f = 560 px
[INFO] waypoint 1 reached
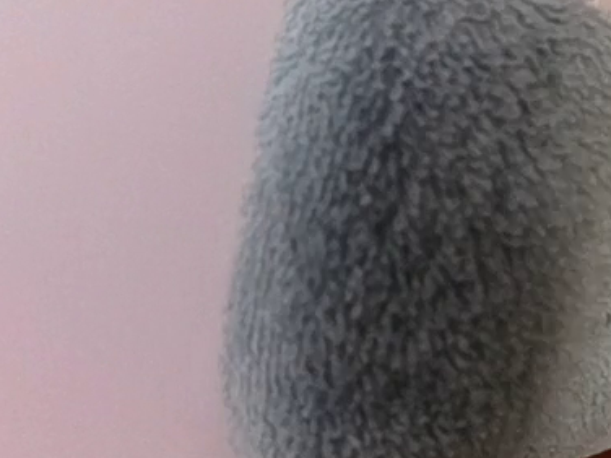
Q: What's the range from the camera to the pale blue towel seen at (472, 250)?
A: Around 6.5 centimeters
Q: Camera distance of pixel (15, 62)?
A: Around 15.5 centimeters
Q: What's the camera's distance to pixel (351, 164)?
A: Around 6.3 centimeters
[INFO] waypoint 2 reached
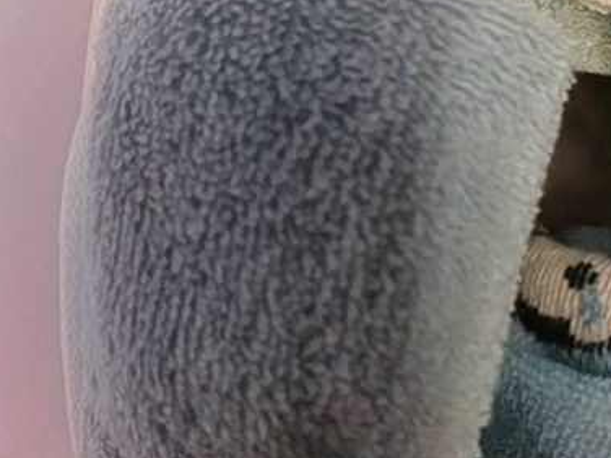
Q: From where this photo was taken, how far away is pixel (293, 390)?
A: Around 7.1 centimeters
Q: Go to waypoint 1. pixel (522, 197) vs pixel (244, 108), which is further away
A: Pixel (244, 108)
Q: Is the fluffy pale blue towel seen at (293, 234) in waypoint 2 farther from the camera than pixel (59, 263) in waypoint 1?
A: No
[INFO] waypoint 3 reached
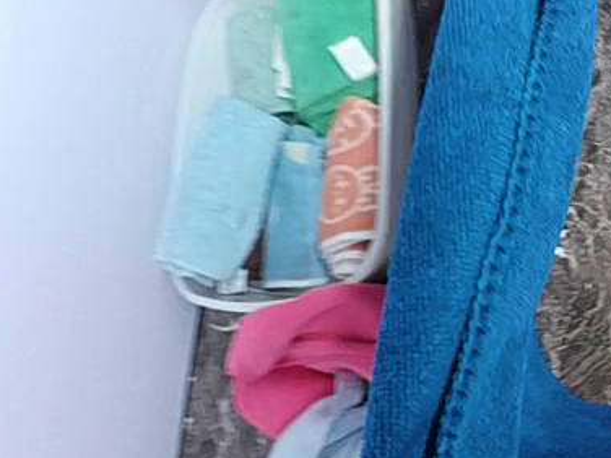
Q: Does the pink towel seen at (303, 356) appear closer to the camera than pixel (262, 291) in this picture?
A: Yes
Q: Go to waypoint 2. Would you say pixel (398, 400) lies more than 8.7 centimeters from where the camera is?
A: No
